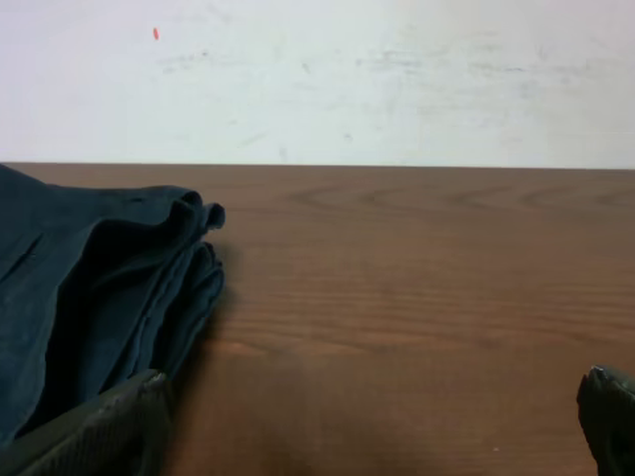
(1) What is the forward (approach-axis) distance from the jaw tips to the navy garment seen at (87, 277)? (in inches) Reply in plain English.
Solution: Counting only the direction the gripper points, the navy garment is ahead of the jaw tips by 4.4in.
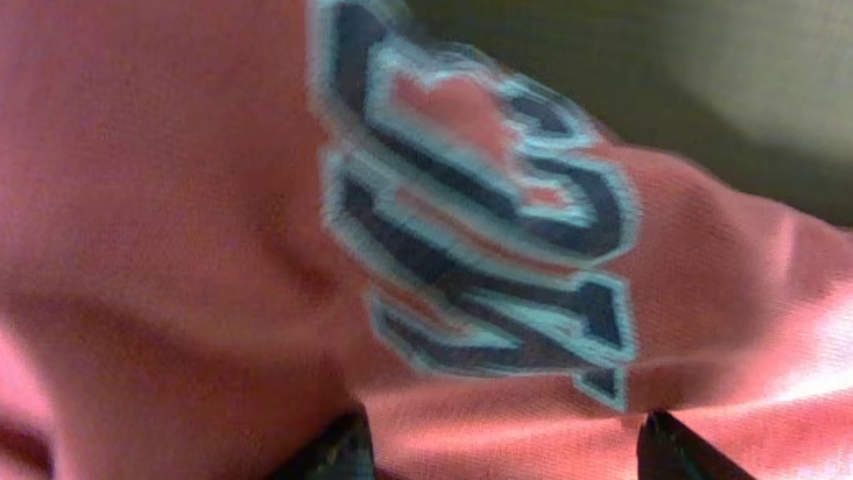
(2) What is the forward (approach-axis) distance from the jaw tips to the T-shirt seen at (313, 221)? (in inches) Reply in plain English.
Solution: Counting only the direction the gripper points, the T-shirt is ahead of the jaw tips by 0.3in.
